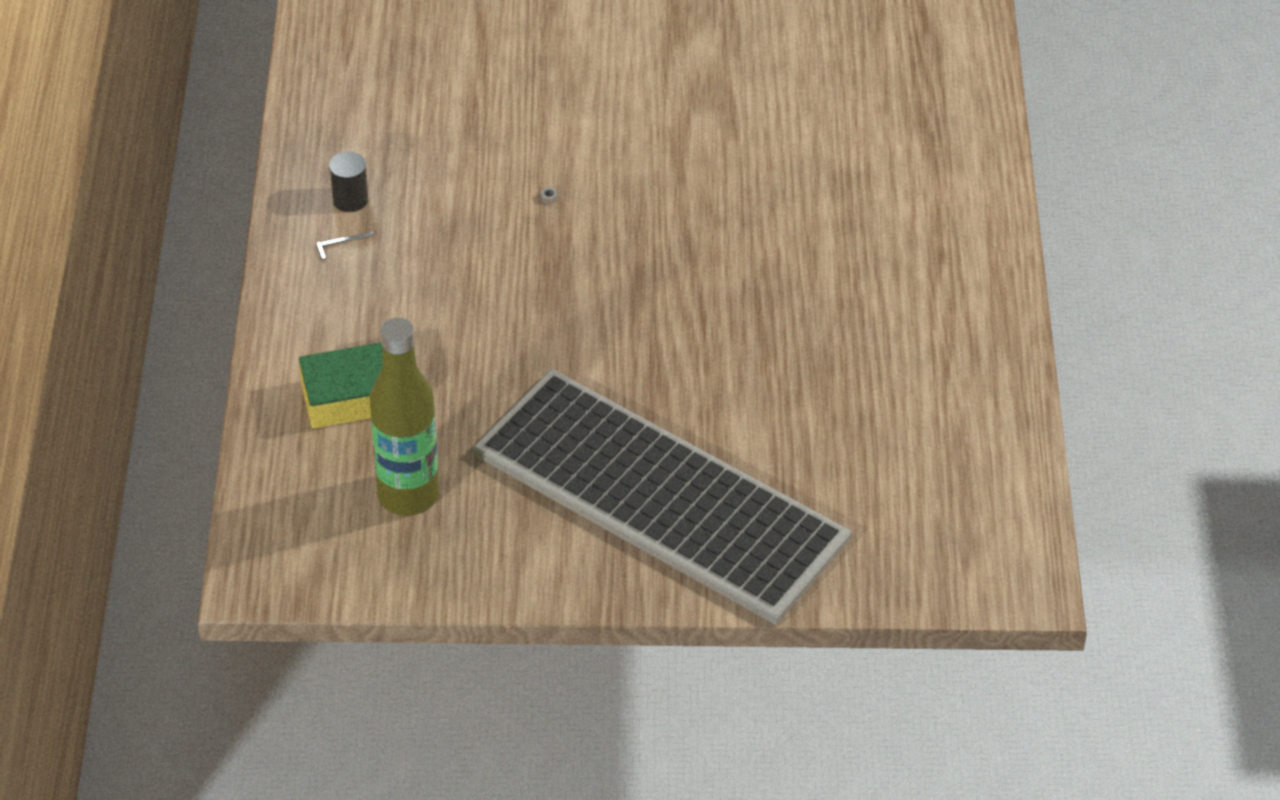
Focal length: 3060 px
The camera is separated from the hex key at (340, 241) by 3.19 metres.
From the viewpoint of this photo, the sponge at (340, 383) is 3.01 metres away.
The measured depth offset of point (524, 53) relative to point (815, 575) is 0.50 metres.
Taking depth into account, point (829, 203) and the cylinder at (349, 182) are 0.51 metres apart.
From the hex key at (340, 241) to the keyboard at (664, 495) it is 0.49 metres.
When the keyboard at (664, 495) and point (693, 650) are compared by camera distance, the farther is point (693, 650).
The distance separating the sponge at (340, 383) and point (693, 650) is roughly 0.82 metres.
